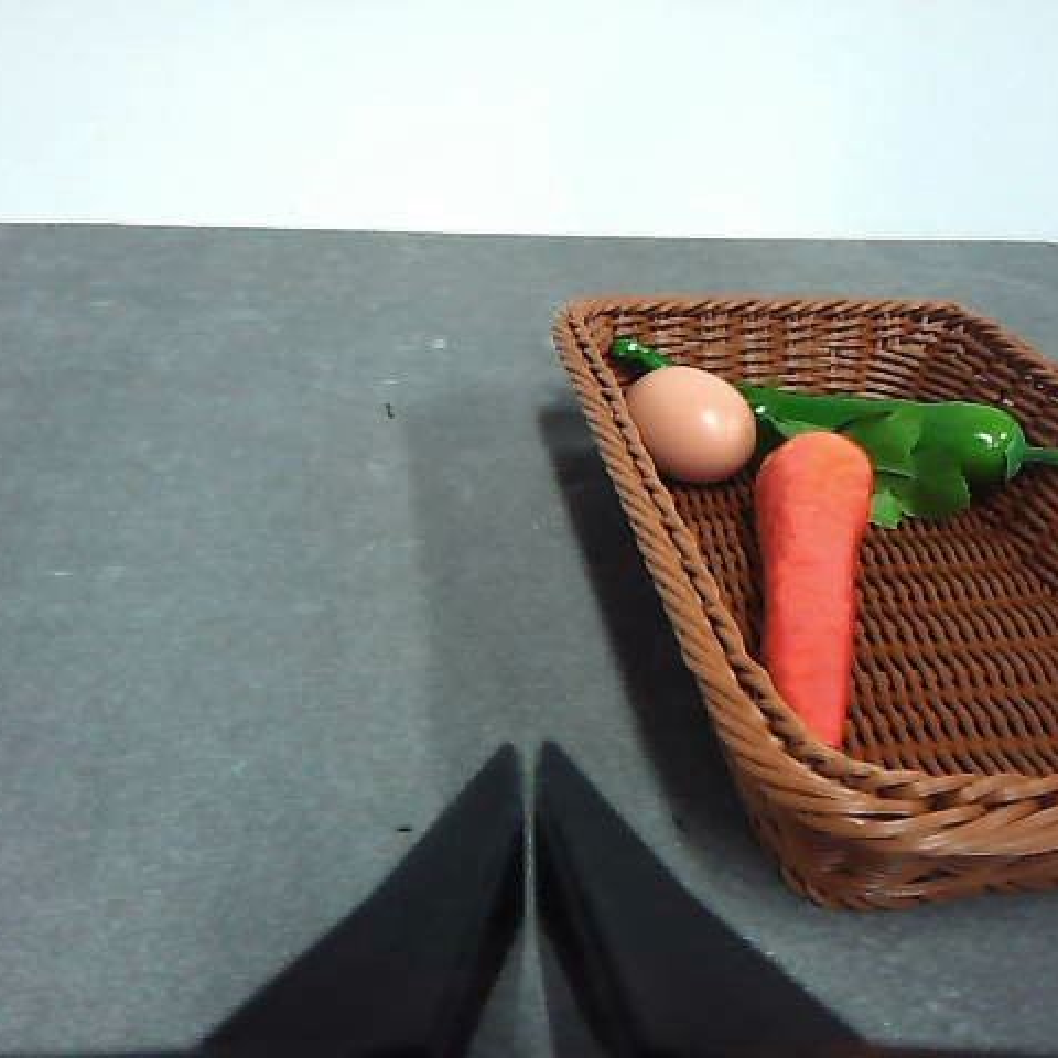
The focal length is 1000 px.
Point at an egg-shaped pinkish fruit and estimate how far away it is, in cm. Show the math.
Location: (691, 422)
Opposite edges: (668, 367), (724, 480)
Span in pixels = √((724 - 668)² + (480 - 367)²) = 126 px
True span ≈ 5.1 cm
Distance = focal length · true span / span in pixels = 1000 · 5.1 / 126 = 40.5 cm
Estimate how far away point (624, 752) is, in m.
0.299
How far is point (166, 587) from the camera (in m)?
0.354
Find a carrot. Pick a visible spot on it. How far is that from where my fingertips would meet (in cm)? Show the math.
Where the fingertips would meet: pixel (538, 770), depth ≈ 12.3 cm
Carrot: pixel (814, 571), depth ≈ 30.6 cm
Forward = object depth - fingertip depth = 30.6 - 12.3 = 18.3 cm
Right of the fingertips ≈ 8.6 cm
Down from the fingertips ≈ -1.7 cm
Straight-line distance = √(forward² + right² + down²) = √(18.3² + 8.6² + (-1.7)²) = 20.3 cm
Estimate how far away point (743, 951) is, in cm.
7.7
